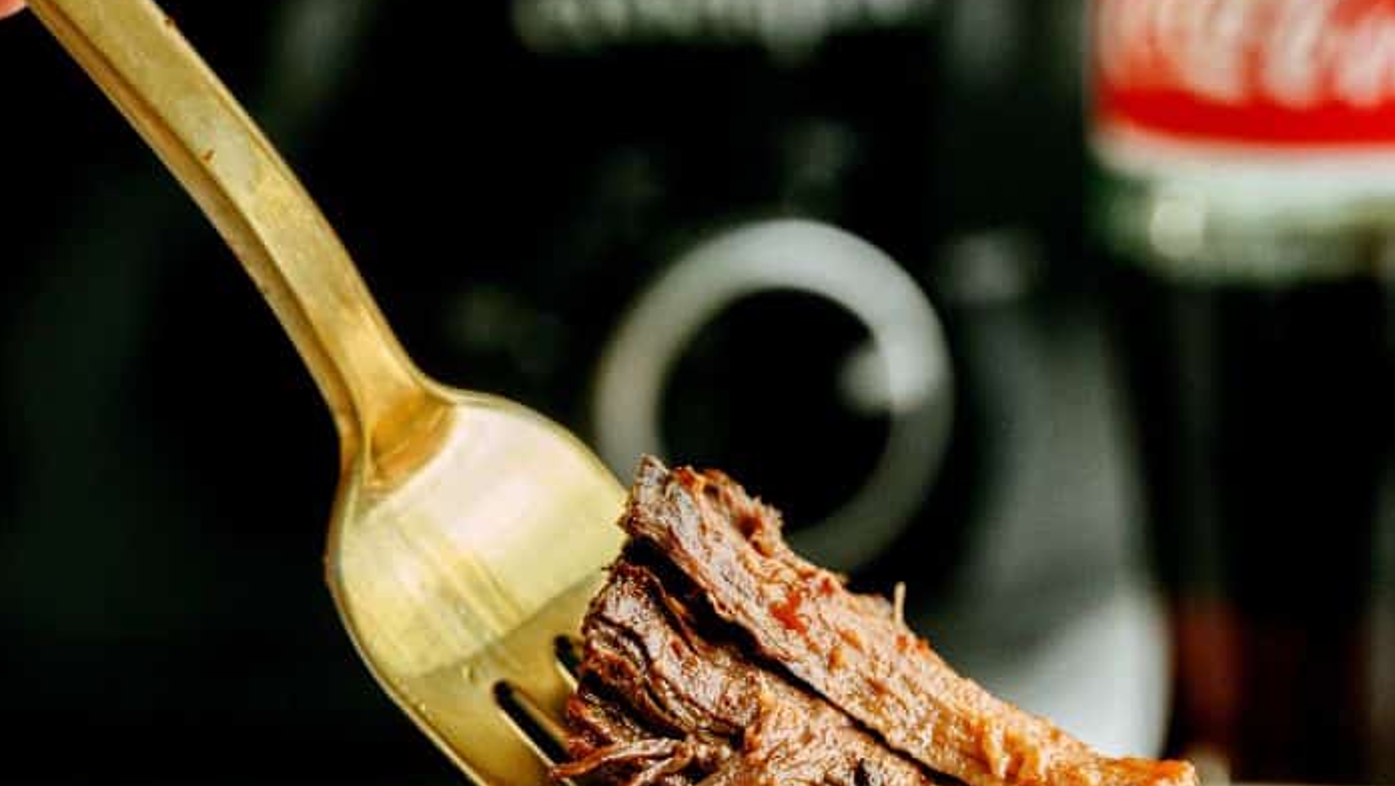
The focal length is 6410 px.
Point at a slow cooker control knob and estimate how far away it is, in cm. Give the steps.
Pixel: (788, 381)
Endpoints: (632, 305), (943, 456)
Size in the image = sqrt((943 - 632)^2 + (456 - 305)^2) = 346 px
Actual size: about 4.4 cm
Depth = focal length * actual size / size in the image = 6410 * 4.4 / 346 = 81.5 cm
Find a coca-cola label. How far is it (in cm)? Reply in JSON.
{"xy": [1357, 21], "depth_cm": 78.4}
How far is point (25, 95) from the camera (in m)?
0.79
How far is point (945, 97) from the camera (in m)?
0.83
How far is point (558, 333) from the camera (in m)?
0.81
